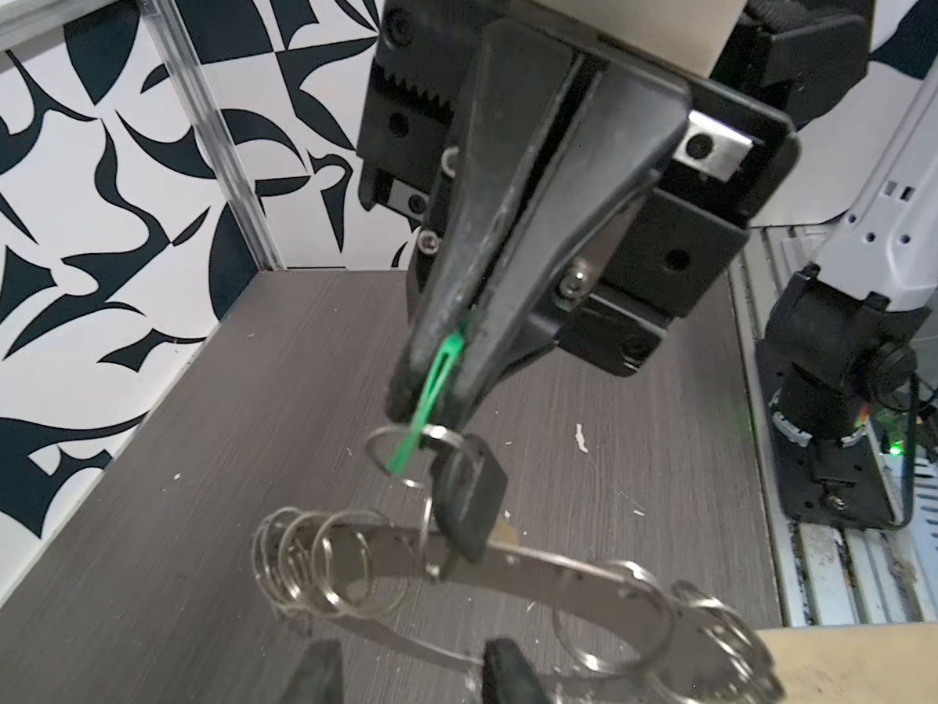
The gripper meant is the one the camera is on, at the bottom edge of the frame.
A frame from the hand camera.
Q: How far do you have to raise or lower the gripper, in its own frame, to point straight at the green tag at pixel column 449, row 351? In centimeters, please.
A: 5.5 centimeters up.
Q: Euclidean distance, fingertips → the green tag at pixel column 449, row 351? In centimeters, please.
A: Around 5.6 centimeters.
